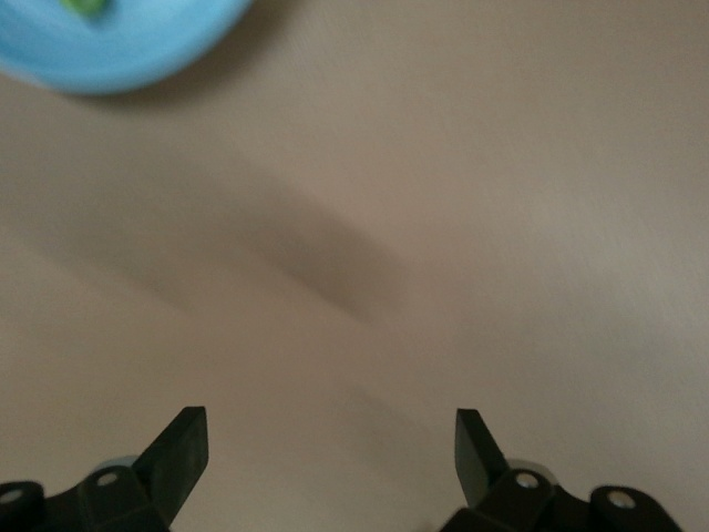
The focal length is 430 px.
Question: Need depth of the blue plate at <112, 50> from the camera. Use centimeters. Answer in a sentence. Not visible? Then just say "missing".
Answer: The blue plate at <112, 50> sits 19.1 cm from the camera.

